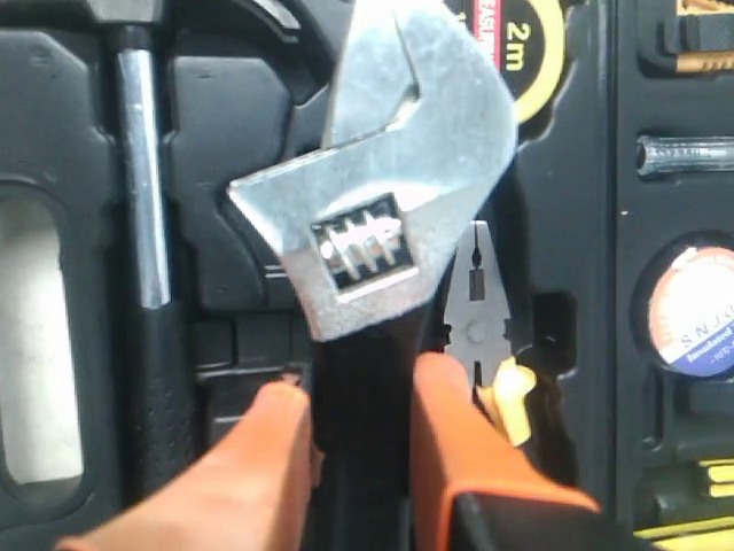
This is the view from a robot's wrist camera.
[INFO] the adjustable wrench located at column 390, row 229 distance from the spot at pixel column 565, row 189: 12.1 centimeters
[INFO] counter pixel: not in this picture
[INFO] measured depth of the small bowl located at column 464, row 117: small bowl not visible
